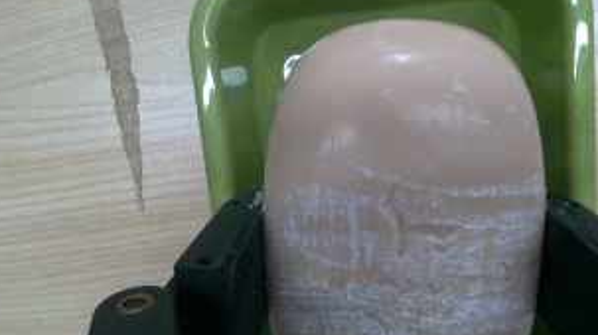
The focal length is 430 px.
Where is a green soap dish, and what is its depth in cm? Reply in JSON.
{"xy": [261, 16], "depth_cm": 11.2}
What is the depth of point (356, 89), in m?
0.072
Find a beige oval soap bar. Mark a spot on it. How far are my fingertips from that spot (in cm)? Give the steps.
Where the fingertips would meet: at (393, 222), depth ~ 11.2 cm
Beige oval soap bar: at (405, 170), depth ~ 7.0 cm
Ahead = object depth - fingertip depth = 7.0 - 11.2 = -4.2 cm
Right of the fingertips ~ -0.2 cm
Down from the fingertips ~ -0.9 cm
Total distance = sqrt(ahead**2 + right**2 + down**2) = sqrt((-4.2)**2 + (-0.2)**2 + (-0.9)**2) = 4.3 cm
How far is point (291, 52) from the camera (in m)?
0.122
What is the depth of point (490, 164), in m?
0.072
